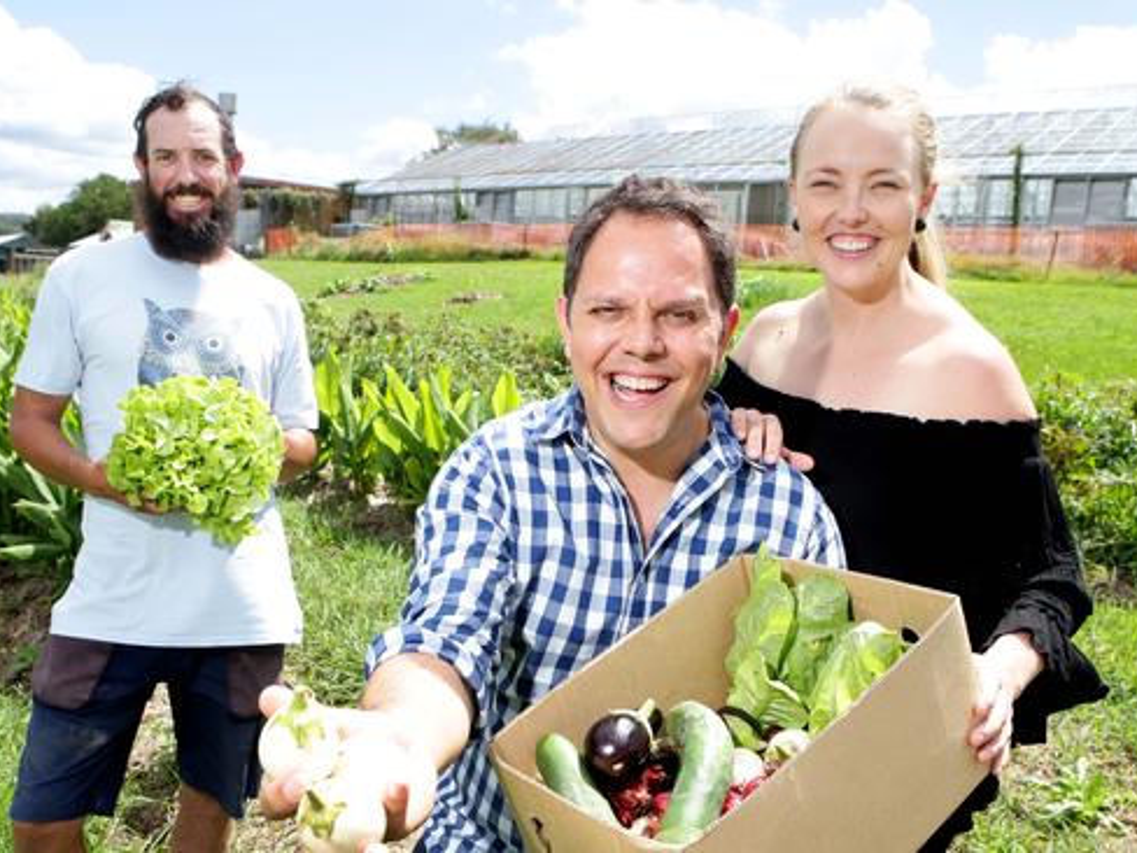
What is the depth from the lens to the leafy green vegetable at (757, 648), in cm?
145.7
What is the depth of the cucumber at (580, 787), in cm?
120.8
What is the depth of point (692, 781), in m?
1.210
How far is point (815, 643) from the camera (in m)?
1.477
